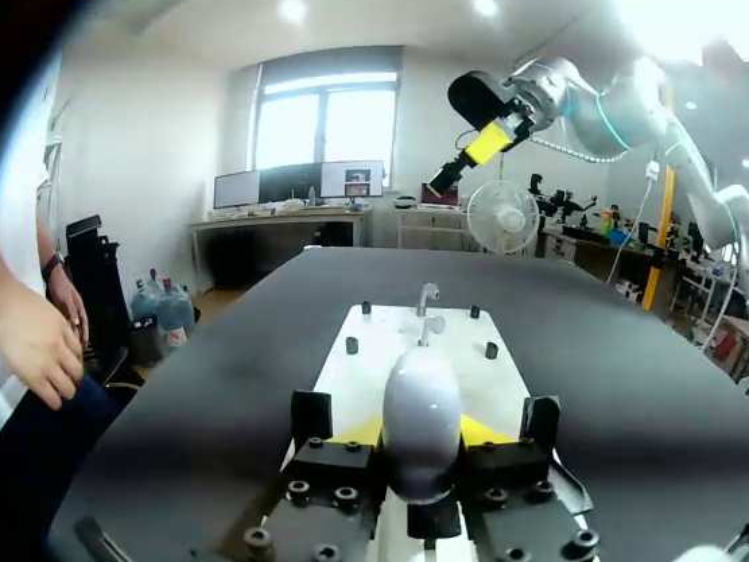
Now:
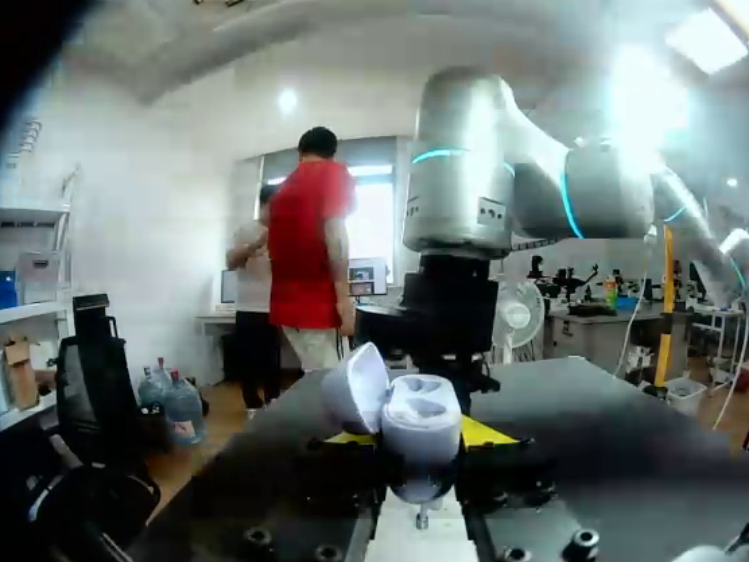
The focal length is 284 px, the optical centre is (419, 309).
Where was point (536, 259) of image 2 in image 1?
[536, 178]
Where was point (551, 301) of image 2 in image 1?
[546, 218]
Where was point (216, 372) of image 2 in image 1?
[208, 278]
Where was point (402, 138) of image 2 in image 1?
[409, 47]
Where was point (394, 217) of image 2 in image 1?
[394, 123]
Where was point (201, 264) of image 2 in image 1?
[194, 174]
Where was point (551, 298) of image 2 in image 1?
[547, 216]
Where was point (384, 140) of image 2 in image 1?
[391, 49]
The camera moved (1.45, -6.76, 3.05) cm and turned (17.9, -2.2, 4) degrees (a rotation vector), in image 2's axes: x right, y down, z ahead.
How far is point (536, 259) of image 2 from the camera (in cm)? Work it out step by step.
In image 1: (536, 178)
Lens distortion: too large to triangulate
Depth by eye ≈ 192.7 cm
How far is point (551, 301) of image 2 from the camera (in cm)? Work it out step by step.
In image 1: (546, 218)
Lens distortion: too large to triangulate
Depth by eye ≈ 171.3 cm
